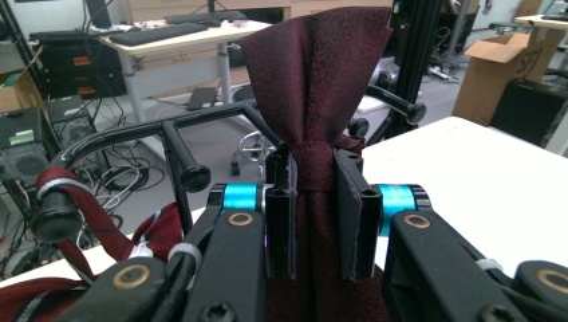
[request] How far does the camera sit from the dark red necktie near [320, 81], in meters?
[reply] 0.087 meters.
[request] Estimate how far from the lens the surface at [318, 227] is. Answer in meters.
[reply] Somewhere near 0.082 meters.
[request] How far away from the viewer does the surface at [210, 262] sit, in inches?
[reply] Estimated at 2.2 inches.
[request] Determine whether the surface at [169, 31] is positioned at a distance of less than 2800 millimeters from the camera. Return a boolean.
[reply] true
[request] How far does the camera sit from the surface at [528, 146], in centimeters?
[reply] The camera is 51.1 centimeters from the surface at [528, 146].
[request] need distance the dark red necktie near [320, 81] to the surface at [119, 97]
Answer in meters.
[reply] About 2.695 meters, straight-line.
